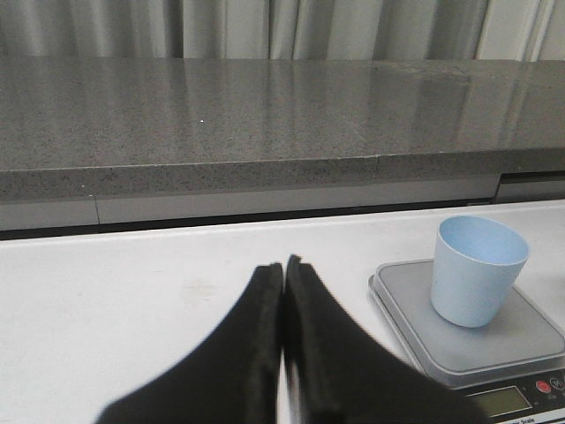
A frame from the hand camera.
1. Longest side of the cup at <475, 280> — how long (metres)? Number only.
0.100
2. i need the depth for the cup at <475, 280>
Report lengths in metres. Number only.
0.365
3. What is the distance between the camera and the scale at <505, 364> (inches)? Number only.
14.4
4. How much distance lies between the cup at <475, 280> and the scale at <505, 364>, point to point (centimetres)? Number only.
7.4
